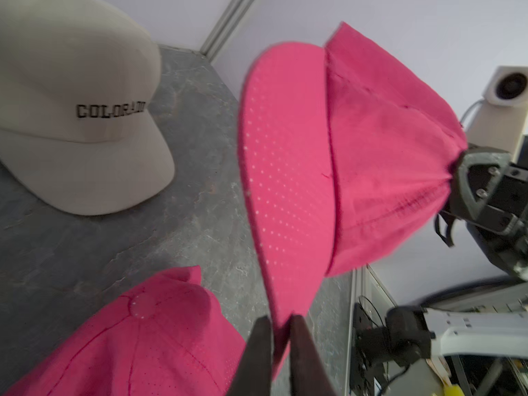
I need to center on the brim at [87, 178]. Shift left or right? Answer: left
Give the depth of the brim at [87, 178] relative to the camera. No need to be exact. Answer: roughly 25 cm
